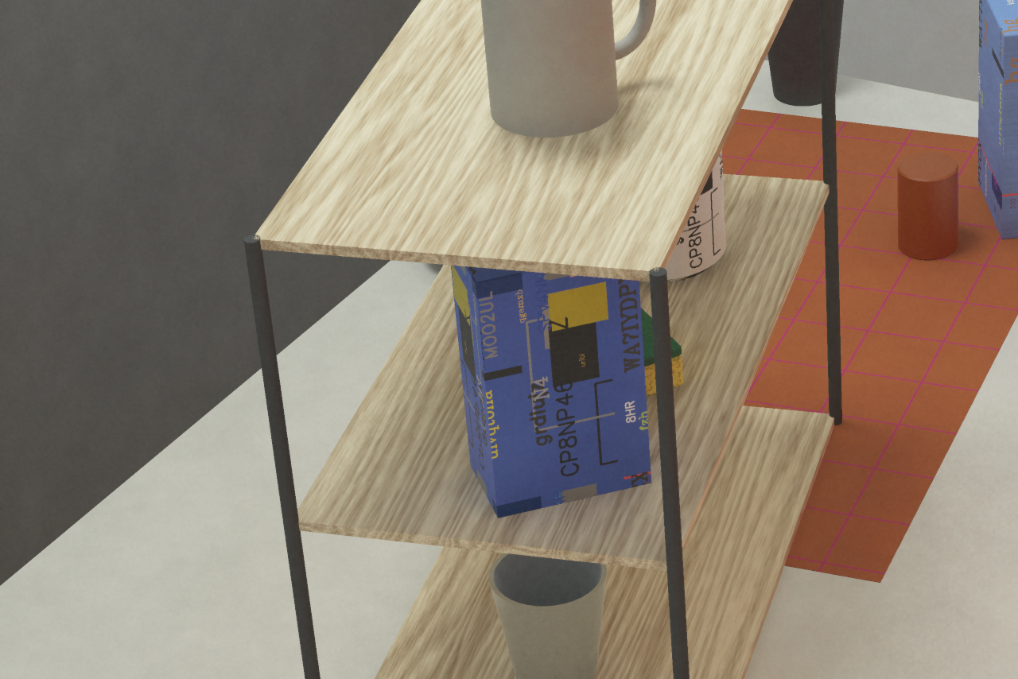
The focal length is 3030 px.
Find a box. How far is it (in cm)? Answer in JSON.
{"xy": [551, 386], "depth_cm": 171.3}
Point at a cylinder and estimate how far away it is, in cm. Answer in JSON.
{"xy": [927, 205], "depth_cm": 231.8}
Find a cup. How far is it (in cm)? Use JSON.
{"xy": [549, 614], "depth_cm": 186.0}
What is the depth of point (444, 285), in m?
1.981
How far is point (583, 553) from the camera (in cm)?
171.4
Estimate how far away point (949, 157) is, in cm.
233.4
